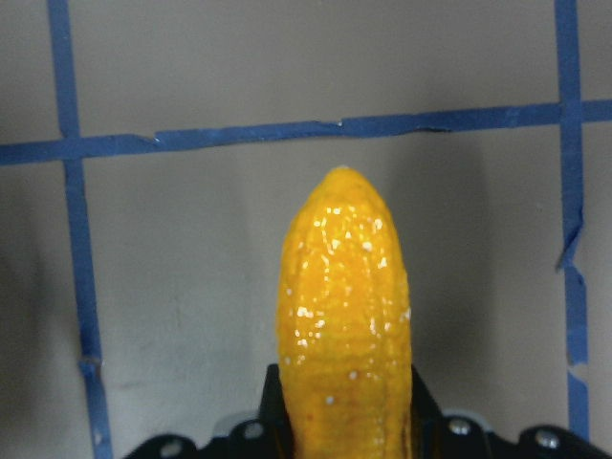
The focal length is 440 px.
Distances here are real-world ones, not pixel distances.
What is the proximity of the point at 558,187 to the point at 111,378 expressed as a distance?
9.21 inches

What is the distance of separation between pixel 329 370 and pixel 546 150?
0.484 ft

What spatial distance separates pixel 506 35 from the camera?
20.1cm

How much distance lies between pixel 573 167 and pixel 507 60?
0.190ft

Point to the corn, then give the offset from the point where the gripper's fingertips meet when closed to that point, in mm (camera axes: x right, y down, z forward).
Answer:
(344, 316), offset (-1, -32, -25)

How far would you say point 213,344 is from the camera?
0.22 m

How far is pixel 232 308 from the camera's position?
0.21 meters

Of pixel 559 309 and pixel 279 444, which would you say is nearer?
pixel 279 444

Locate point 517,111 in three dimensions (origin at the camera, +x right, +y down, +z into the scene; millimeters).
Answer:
(95, -53, 203)

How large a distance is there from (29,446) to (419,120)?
0.25m

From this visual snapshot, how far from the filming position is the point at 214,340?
0.22m

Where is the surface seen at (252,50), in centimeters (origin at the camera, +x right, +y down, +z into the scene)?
(-2.7, -8.2, 20.5)

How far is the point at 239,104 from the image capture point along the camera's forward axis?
20.7 centimetres

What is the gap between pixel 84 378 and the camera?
0.22 m

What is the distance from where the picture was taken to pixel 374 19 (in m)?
0.20

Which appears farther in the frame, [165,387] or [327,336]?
[165,387]

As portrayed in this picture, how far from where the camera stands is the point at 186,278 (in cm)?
21.4
